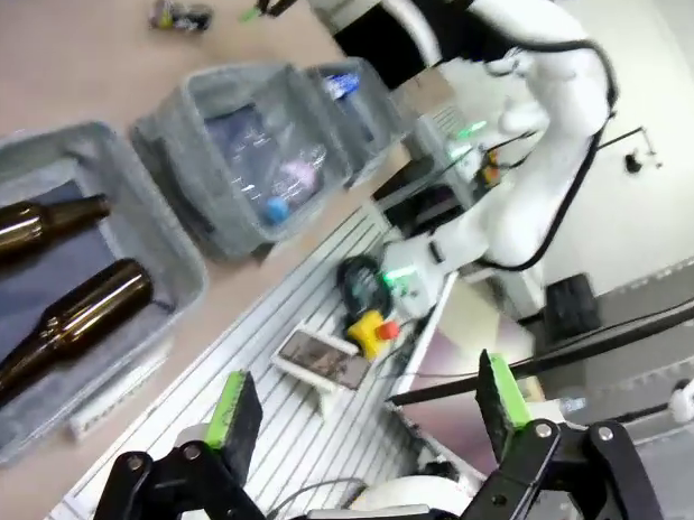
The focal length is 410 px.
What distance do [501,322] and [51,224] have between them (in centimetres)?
121.0

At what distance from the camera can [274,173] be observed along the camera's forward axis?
2.072ft

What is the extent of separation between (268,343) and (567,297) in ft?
10.184

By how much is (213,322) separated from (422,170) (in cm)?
174.3

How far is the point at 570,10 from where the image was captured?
90.08 inches

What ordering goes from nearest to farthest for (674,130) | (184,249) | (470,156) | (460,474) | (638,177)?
(184,249) < (460,474) < (470,156) < (674,130) < (638,177)

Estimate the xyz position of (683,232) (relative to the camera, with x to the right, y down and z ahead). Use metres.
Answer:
(2.919, -0.249, 2.660)

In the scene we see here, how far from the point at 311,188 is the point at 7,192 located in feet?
1.538

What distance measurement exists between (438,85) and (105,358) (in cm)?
241.6

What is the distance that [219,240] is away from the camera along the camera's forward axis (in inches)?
18.38

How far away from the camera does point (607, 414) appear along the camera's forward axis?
226.0 centimetres

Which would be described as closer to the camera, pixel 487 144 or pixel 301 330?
pixel 301 330

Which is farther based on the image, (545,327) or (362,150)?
(545,327)

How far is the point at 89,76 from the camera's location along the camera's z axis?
419 millimetres

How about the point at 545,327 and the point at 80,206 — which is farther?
the point at 545,327

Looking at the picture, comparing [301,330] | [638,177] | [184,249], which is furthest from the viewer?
[638,177]

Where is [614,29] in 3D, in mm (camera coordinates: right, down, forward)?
(1985, -1718, 2193)

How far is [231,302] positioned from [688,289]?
3582 millimetres

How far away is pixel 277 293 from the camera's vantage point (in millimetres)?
739

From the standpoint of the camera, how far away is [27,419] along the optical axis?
25.2cm

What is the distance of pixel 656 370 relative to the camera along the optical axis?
2.211 m

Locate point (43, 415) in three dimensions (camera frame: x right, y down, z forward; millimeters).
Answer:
(-267, 135, 267)

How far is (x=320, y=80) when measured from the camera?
2.305 feet
